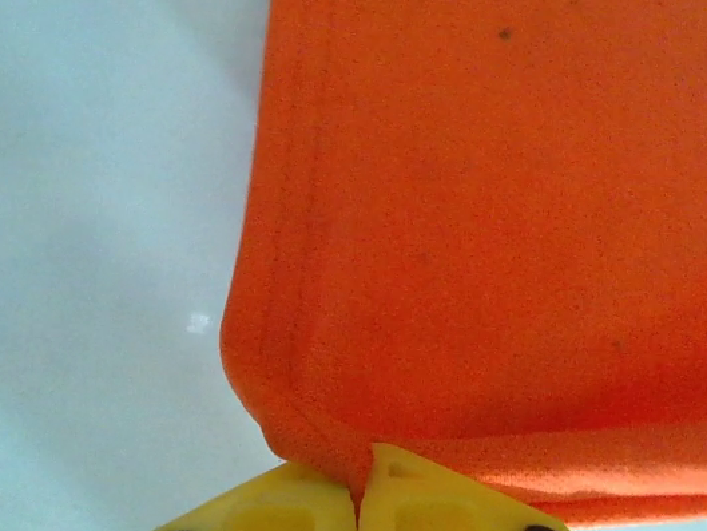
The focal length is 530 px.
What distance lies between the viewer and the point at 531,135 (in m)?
0.136

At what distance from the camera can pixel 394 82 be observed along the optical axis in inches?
5.25

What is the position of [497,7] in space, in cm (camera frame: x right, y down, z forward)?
(3.5, -6.3, 12.9)

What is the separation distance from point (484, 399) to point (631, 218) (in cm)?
6.3

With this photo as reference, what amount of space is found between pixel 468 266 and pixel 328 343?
4.3cm

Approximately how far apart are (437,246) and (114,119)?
3.65 inches

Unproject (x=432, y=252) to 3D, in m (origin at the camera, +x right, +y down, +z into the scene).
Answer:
(0.021, -0.004, 0.142)

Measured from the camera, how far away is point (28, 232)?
149 mm

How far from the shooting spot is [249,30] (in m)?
0.133

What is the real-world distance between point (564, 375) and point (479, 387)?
2.4cm

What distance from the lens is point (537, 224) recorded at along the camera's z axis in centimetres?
14.1

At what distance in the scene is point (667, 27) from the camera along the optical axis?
0.130 meters

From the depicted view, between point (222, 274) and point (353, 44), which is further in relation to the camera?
point (222, 274)

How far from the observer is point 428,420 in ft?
0.476

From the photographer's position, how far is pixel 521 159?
138 mm

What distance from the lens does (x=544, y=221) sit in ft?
0.462

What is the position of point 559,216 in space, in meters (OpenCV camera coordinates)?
(0.055, -0.013, 0.141)

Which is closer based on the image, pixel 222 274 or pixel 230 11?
pixel 230 11

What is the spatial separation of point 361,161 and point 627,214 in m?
0.073

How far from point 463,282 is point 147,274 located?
9.0cm
